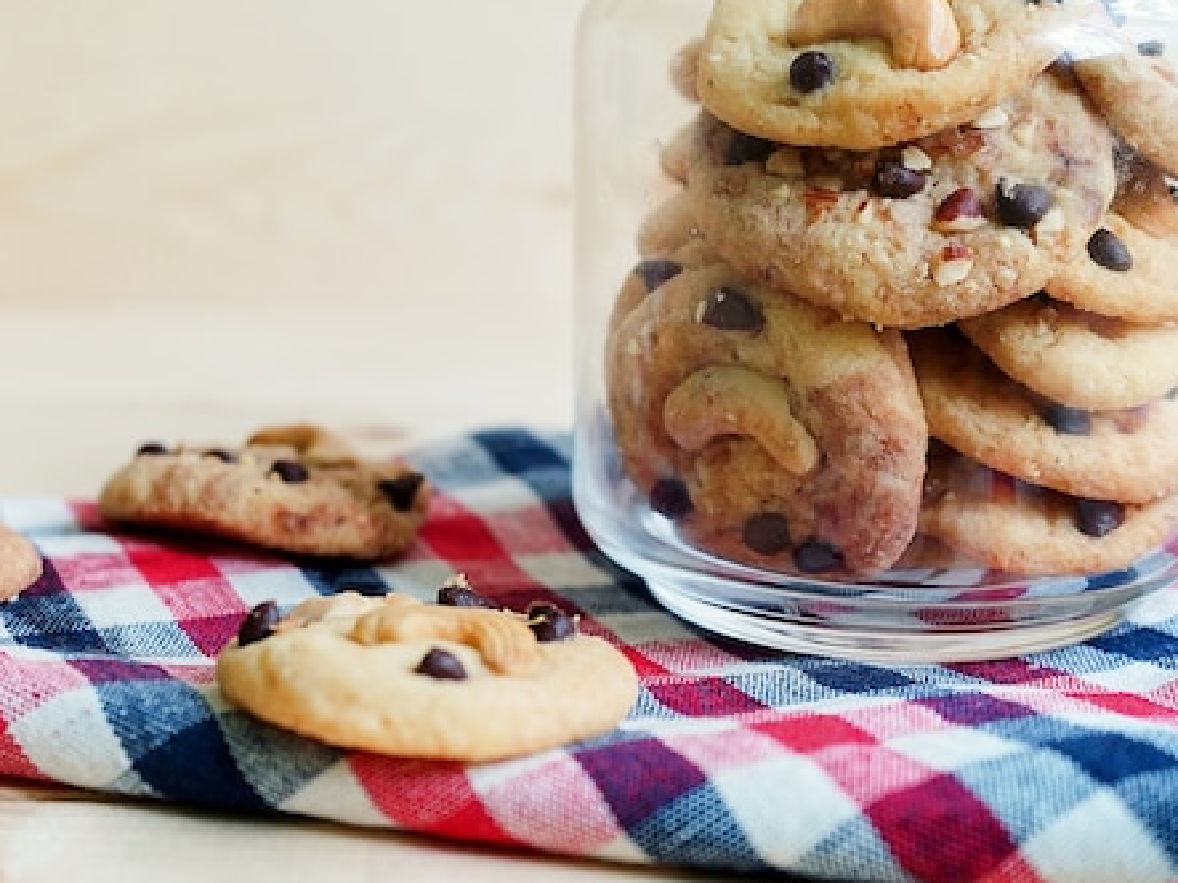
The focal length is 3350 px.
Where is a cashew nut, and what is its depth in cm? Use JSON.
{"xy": [456, 629], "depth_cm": 47.8}
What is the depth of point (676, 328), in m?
0.518
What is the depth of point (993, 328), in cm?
49.6
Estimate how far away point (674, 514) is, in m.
0.534
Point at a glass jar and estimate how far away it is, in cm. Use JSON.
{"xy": [908, 267], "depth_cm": 48.6}
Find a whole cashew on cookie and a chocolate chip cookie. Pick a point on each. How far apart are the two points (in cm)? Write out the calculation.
Whole cashew on cookie: at (881, 19), depth ≈ 49.2 cm
Chocolate chip cookie: at (424, 676), depth ≈ 46.5 cm
Offset across the image ≈ 11.6 cm
Depth offset = 49.2 − 46.5 = 2.7 cm
Total distance = √(offset across the image² + depth offset²) = √(11.6² + 2.7²) = 11.9 cm
